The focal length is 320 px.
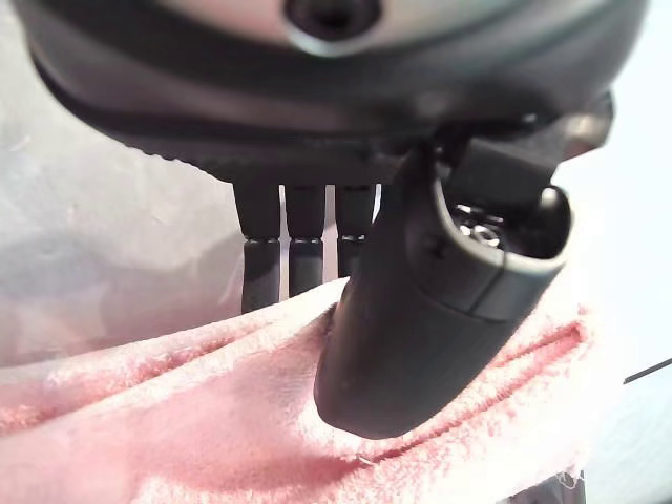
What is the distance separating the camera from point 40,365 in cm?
11.9

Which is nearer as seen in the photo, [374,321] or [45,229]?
[374,321]

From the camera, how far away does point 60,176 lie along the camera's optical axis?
17.0cm

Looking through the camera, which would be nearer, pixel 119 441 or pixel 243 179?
pixel 243 179

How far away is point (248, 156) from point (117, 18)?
0.090 feet

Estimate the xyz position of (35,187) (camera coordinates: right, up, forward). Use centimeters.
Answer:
(-16.2, 4.0, 17.0)

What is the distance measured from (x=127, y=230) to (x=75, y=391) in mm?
99

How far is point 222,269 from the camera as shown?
19.1 centimetres

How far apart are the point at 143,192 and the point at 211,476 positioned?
0.490ft

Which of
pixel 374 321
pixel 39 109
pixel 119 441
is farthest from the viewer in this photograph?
pixel 39 109

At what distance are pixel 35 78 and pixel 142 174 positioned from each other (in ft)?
0.202

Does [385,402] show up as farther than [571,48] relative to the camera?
Yes

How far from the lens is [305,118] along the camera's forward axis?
0.051 metres

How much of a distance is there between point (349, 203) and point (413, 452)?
0.097 m

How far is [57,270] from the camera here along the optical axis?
0.587ft

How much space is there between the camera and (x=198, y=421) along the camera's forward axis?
0.114 meters

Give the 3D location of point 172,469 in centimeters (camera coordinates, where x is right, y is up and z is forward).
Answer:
(-6.2, -7.8, 11.9)

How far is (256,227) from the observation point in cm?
12.8

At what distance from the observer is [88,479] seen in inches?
4.61

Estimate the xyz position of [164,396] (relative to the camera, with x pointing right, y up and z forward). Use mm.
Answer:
(-61, -47, 112)

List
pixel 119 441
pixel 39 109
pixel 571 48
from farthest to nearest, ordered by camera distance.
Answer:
pixel 39 109 → pixel 119 441 → pixel 571 48

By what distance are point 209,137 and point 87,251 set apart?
171 millimetres

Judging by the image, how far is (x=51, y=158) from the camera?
16.6cm
